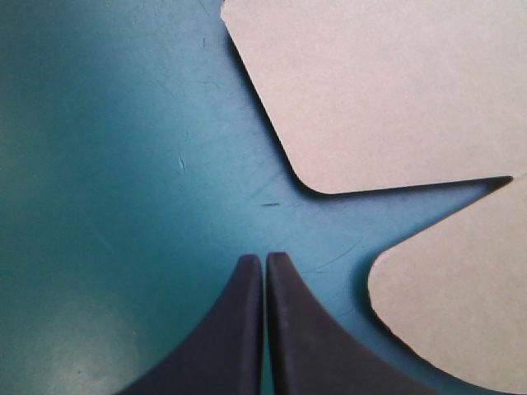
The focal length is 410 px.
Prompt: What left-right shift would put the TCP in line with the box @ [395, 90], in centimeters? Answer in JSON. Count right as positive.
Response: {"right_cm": 7.3}

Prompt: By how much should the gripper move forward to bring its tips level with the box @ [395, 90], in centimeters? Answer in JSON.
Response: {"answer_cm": 12.3}

